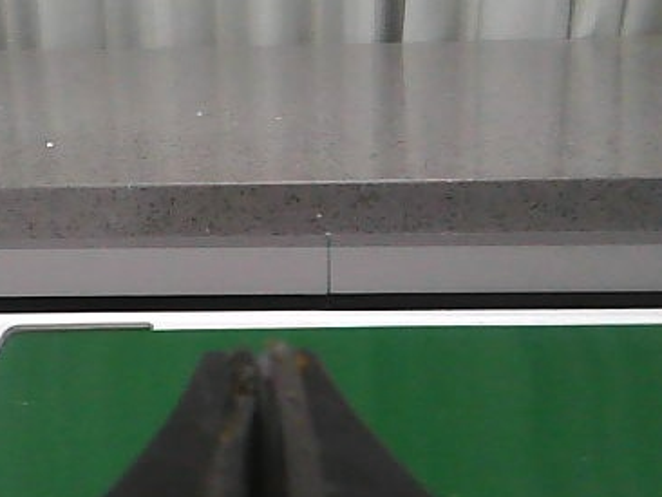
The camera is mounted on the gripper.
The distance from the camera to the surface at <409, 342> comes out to 0.441 m.
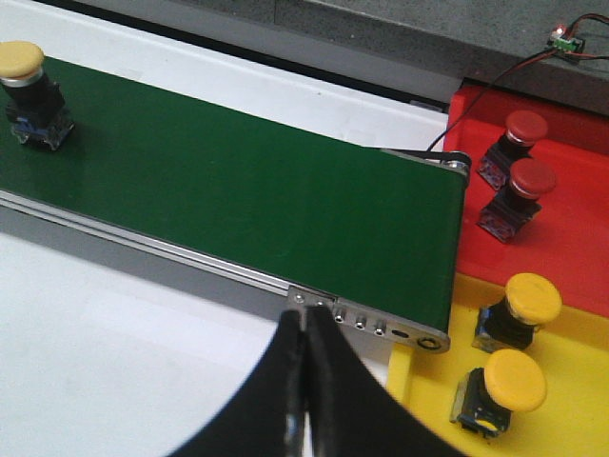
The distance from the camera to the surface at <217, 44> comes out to 0.585 m.
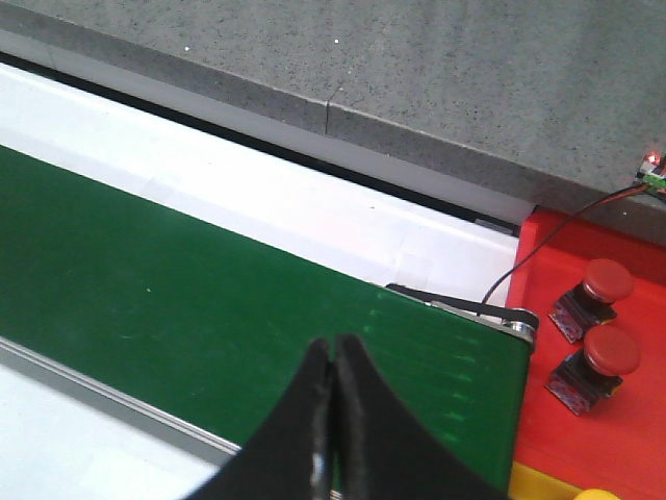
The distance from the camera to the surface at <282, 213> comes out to 0.529 m.
